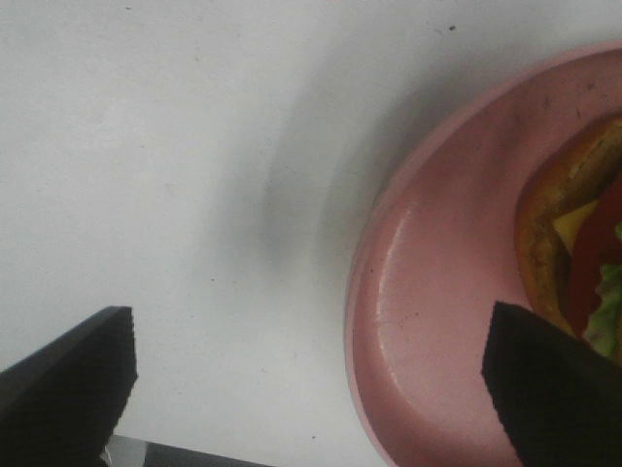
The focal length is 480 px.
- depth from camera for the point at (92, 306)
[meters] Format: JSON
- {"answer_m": 0.204}
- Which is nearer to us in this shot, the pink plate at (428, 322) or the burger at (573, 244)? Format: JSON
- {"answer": "burger"}
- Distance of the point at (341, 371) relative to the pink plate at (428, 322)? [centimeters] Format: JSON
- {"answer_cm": 4.5}
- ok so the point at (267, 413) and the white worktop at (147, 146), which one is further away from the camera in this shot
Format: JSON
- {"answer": "point at (267, 413)"}
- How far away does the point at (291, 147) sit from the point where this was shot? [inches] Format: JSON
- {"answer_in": 7.7}
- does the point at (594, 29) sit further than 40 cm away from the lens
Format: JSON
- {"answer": false}
